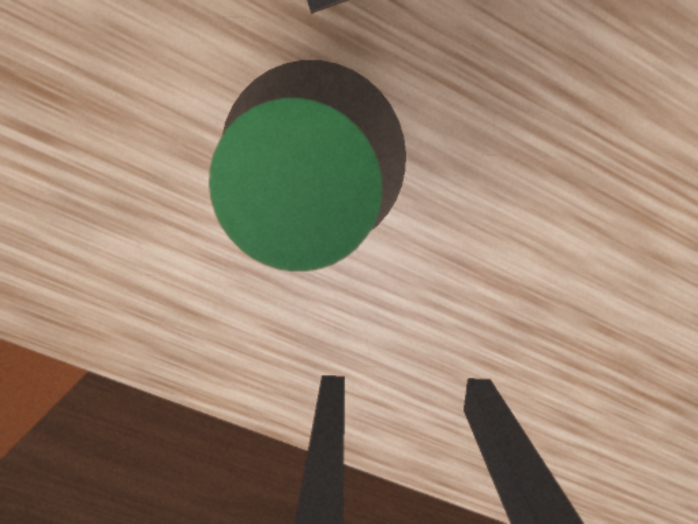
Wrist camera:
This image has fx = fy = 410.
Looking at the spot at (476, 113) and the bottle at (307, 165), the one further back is the spot at (476, 113).
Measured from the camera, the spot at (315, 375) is 273 mm away.
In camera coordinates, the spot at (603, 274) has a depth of 253 mm.
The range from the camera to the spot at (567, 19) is 206 mm.
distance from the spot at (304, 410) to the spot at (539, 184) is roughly 208 mm
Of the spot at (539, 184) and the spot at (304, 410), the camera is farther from the spot at (304, 410).
